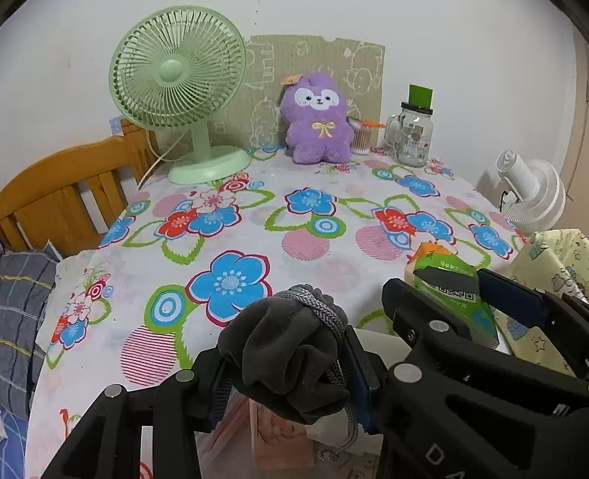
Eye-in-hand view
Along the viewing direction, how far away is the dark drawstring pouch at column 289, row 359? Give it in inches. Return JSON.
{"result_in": 3.0}
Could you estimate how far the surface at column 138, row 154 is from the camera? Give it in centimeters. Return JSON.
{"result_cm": 48.7}
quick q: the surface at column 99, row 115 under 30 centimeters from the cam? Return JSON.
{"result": false}
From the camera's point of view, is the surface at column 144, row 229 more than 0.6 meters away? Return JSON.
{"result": false}
